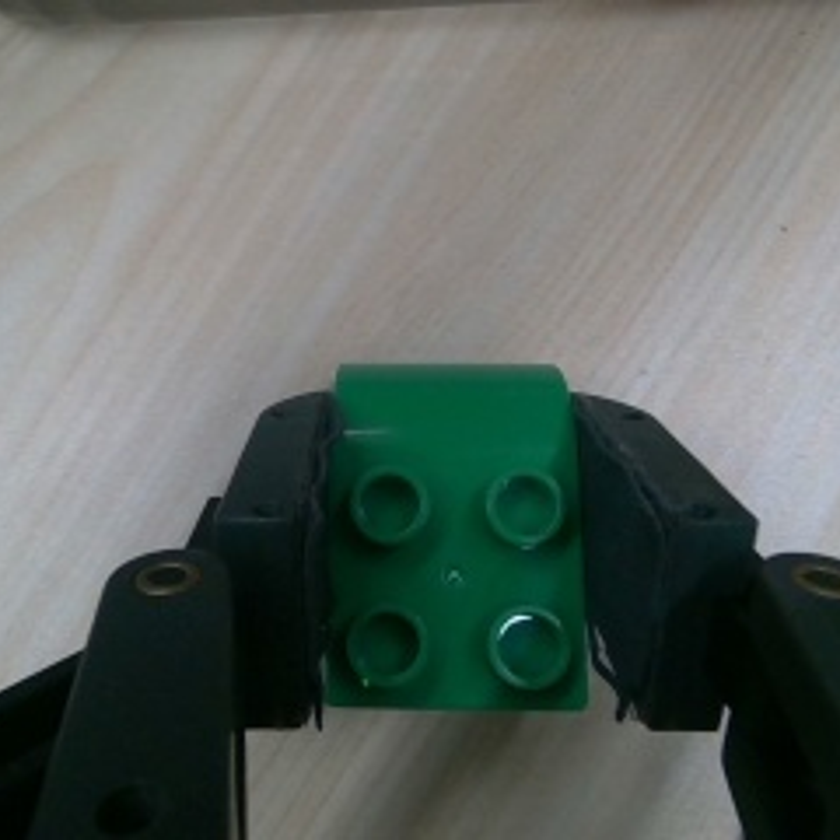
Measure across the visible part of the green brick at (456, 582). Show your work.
Physical span ≈ 3.9 cm
Edges: (456, 369), (456, 708)
Span in the image = 708 - 369 = 339 px
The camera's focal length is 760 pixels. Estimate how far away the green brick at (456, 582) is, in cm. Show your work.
Distance = focal length * physical span / span in the image = 760 * 3.9 / 339 = 8.7 cm
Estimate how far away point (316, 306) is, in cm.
12.7
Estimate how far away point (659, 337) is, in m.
0.12
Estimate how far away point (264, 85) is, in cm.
13.8
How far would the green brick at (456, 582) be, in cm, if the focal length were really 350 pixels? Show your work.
Distance = focal length * physical span / span in the image = 350 * 3.9 / 339 = 4.0 cm
